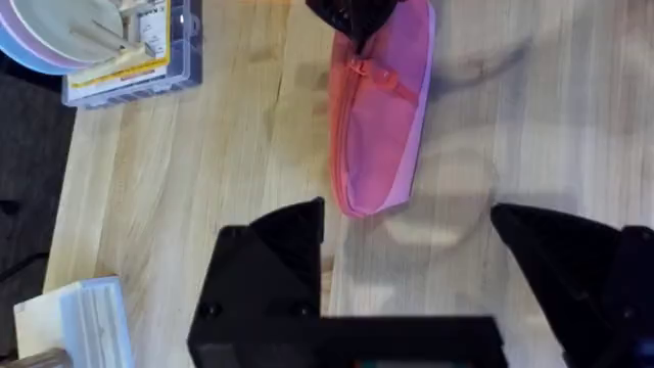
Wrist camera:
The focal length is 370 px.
[request] Determine whether the bag at 380,112 is located at a distance greater than 100 mm from the camera. Return JSON.
[reply] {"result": true}
[request] What distance separates the point at 497,127 from the camera (mm)? Return JSON.
[reply] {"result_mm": 343}
[request] What is the Euclidean distance between the point at 334,238 and the bag at 380,112 (mm)? Return JSON.
[reply] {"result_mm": 139}
[request] Give me the range from the camera to the point at 309,91. Report lengths in mm. Return JSON.
[reply] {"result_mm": 410}
